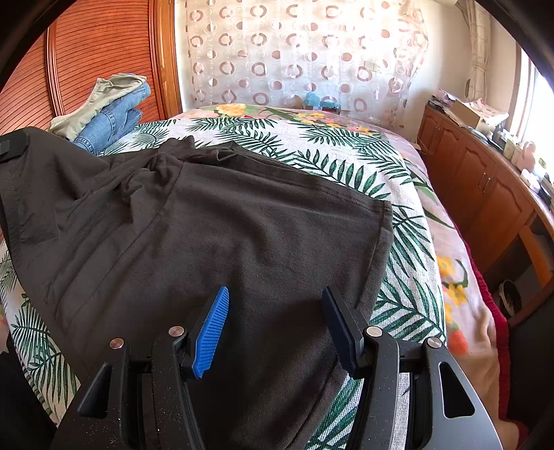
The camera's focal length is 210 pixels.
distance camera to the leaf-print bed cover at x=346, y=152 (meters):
0.236
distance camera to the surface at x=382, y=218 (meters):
0.155
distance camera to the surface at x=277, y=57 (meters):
1.556
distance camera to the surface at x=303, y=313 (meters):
0.106
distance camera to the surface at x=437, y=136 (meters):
1.341
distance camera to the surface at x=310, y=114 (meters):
1.232
